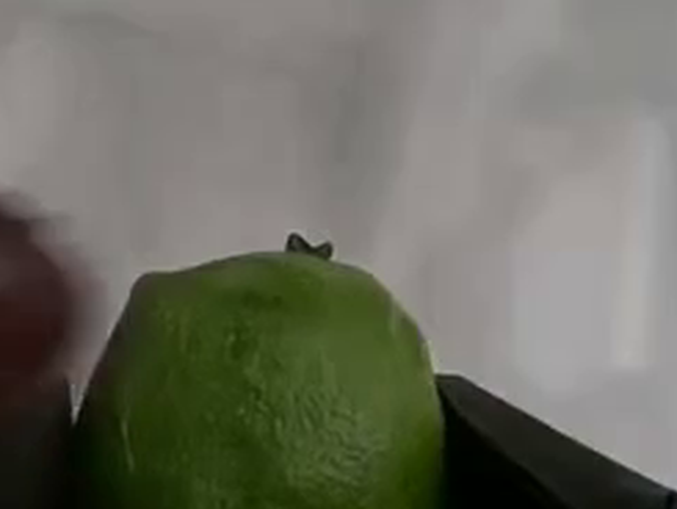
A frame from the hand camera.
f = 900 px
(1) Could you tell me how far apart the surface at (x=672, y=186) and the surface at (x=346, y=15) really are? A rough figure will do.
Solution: About 138 mm apart.
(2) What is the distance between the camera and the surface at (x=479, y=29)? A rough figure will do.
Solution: Around 377 mm.
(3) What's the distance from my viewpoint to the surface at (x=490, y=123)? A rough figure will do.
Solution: 351 mm.
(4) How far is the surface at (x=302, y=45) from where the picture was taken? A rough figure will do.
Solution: Estimated at 363 mm.
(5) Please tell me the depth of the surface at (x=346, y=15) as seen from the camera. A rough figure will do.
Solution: The surface at (x=346, y=15) sits about 375 mm away.
